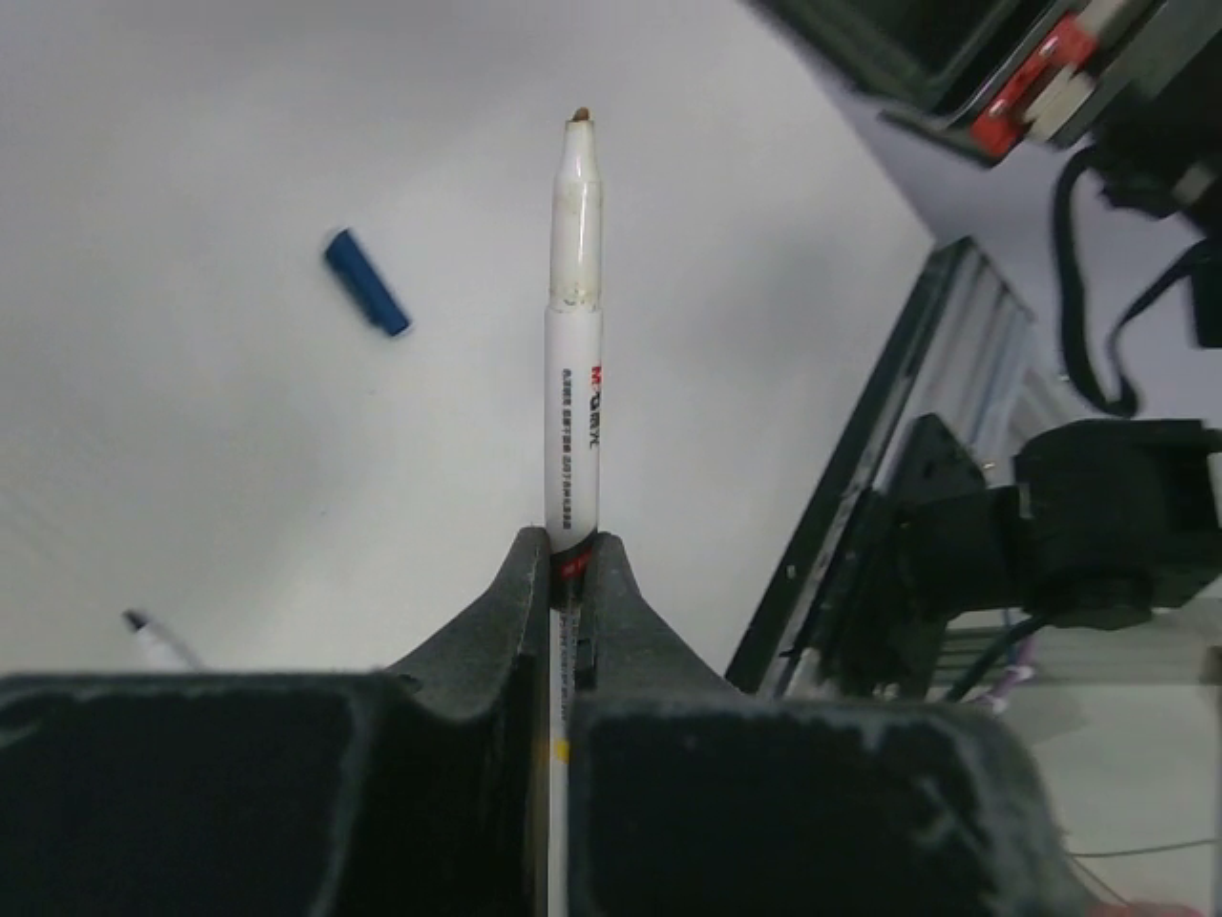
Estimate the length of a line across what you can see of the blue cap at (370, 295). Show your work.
True size ≈ 4.1 cm
Edges: (333, 239), (396, 334)
Size in the image = √((396 - 333)² + (334 - 239)²) = 114 px
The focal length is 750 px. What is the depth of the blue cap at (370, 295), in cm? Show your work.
Depth = focal length · true size / size in the image = 750 · 4.1 / 114 = 27.0 cm
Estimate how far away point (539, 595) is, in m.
0.108
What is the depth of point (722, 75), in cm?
45.3
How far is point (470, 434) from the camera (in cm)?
29.5
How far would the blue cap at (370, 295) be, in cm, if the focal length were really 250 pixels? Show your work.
Depth = focal length · true size / size in the image = 250 · 4.1 / 114 = 9.0 cm
